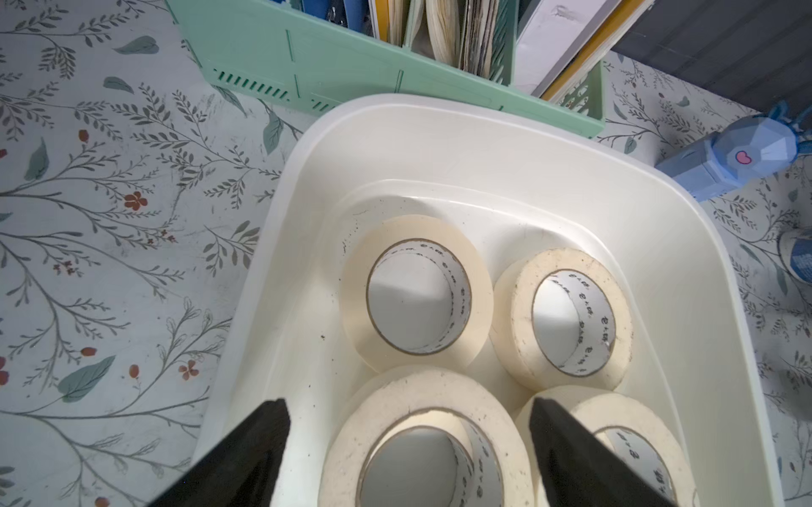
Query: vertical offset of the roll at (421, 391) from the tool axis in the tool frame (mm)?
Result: The up/down move of the end effector in its own frame that lines it up with the roll at (421, 391) is 49 millimeters down.
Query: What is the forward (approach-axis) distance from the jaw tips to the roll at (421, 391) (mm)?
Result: The axial distance from the jaws to the roll at (421, 391) is 48 millimeters.
